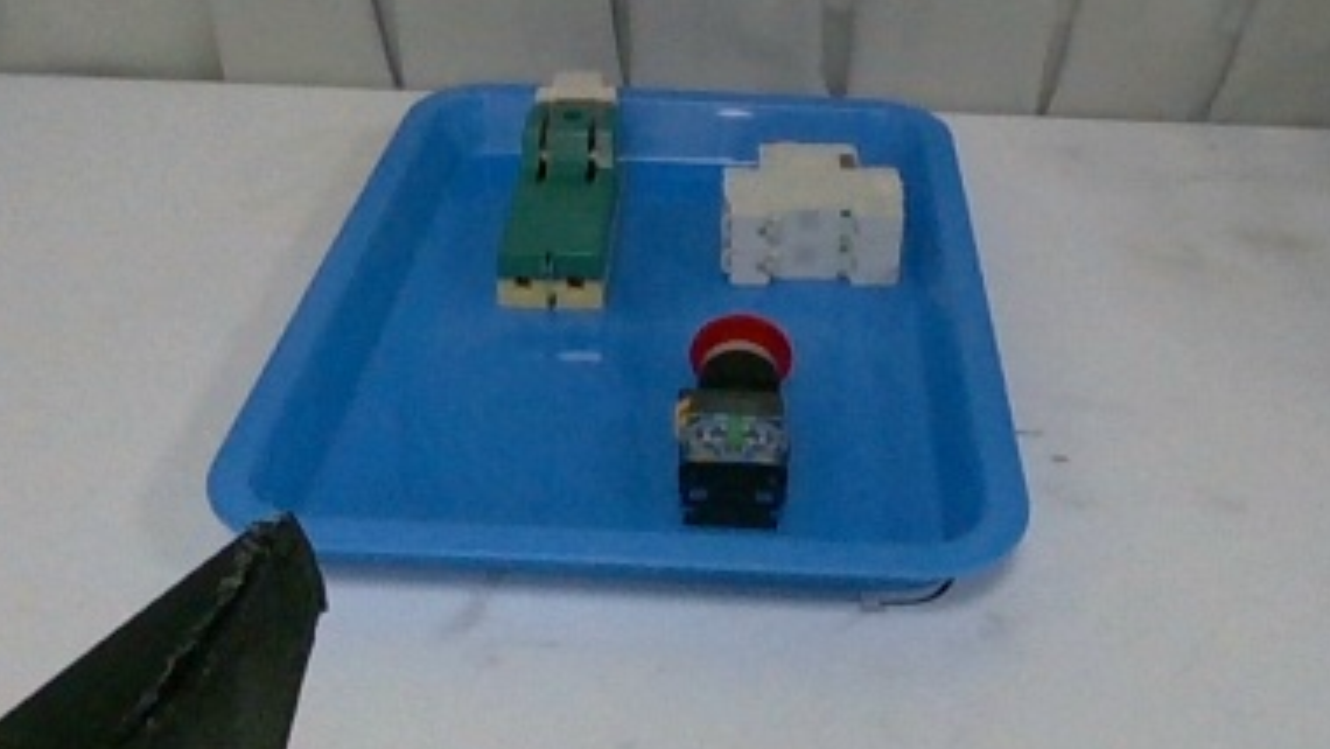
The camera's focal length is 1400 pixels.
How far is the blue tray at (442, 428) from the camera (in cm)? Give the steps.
True size ~ 26.0 cm
Edge pixels: (297, 316), (996, 354)
Apparent size = sqrt((996 - 297)**2 + (354 - 316)**2) = 700 px
Distance = focal length * true size / apparent size = 1400 * 26.0 / 700 = 52.0 cm
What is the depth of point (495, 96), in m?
0.69
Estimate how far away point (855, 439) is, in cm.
52.0
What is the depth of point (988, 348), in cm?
52.4
